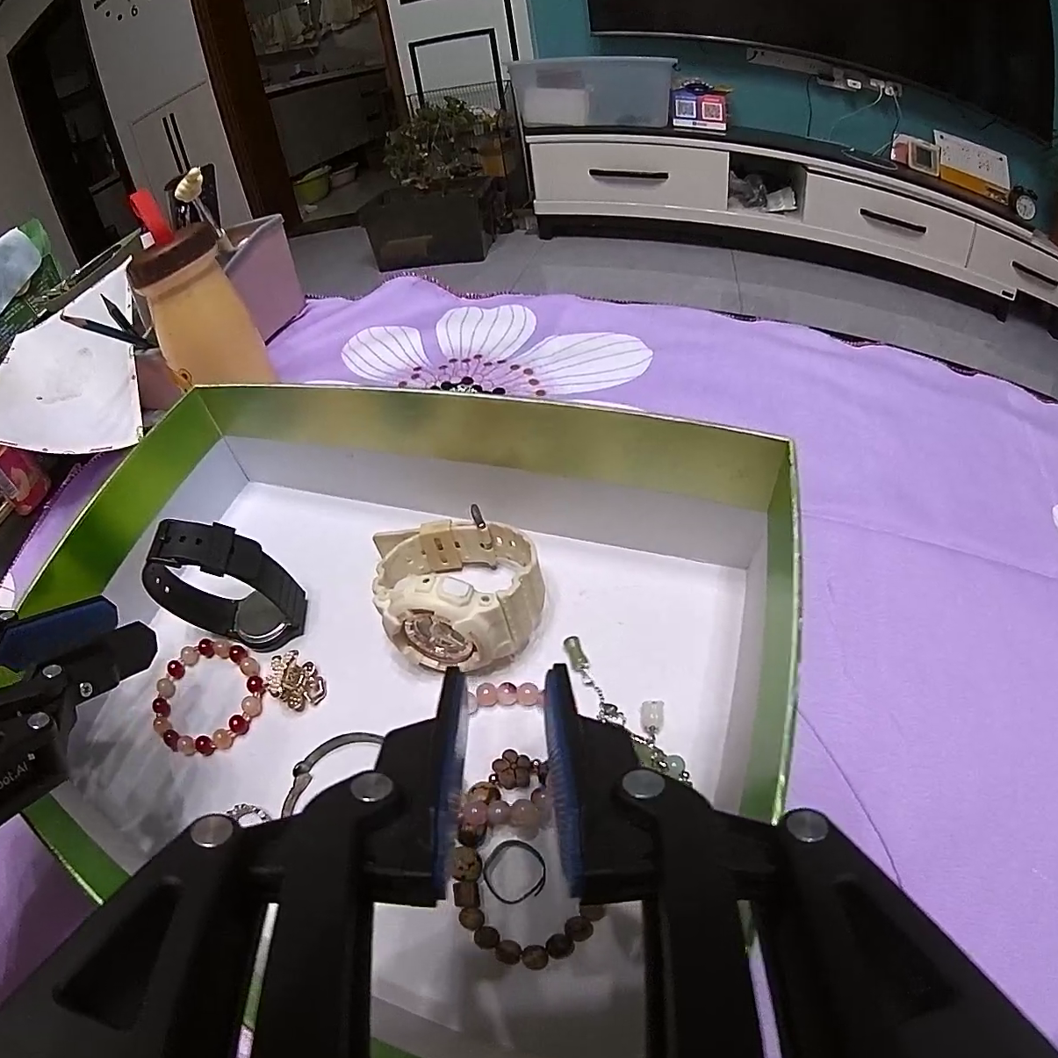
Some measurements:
Q1. The cream watch @ [436, 618] width? No need to be exact.
A1. 2 in.

Q2. Of the purple cloth @ [904, 476] and the cream watch @ [436, 618], which lies nearer to the camera?
a. the cream watch
b. the purple cloth
A2. a

Q3. I want to know how far the black watch @ [270, 618] is from the camera.
a. 17 in
b. 9 in
A3. b

